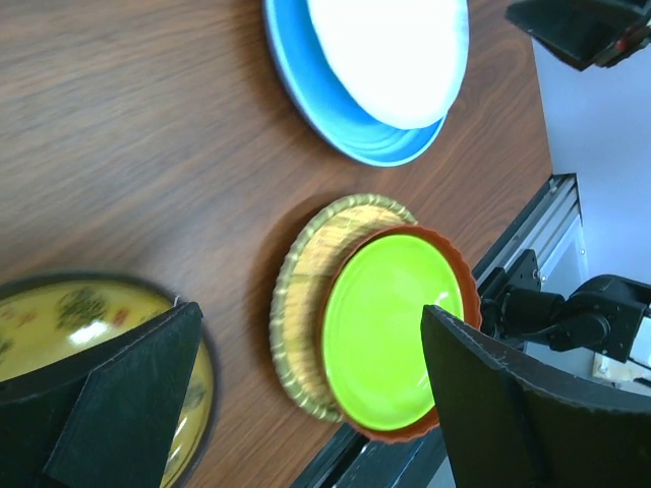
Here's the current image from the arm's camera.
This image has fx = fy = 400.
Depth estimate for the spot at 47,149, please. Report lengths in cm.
19cm
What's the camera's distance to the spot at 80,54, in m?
0.20m
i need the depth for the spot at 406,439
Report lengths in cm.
31cm
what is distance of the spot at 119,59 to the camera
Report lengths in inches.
8in
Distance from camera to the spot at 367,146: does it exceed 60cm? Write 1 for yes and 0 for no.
0
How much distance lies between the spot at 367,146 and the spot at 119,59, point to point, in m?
0.18m
